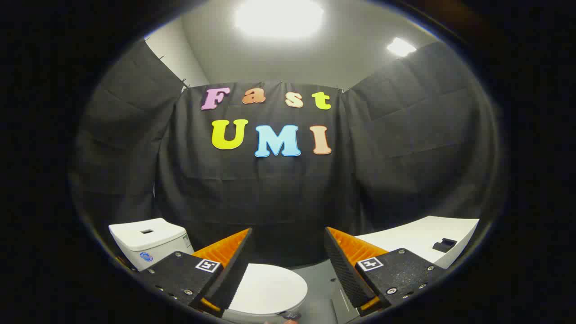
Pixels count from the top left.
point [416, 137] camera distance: 66 cm
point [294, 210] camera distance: 111 cm
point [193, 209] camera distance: 95 cm
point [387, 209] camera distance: 81 cm
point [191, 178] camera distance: 101 cm
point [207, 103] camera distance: 119 cm
